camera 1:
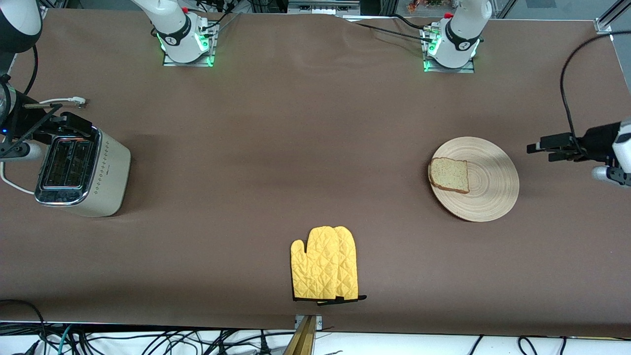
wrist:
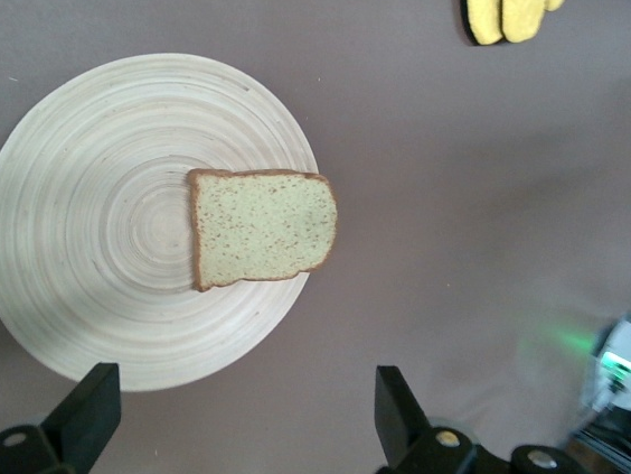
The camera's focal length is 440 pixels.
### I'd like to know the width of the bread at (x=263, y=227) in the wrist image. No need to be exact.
141 mm

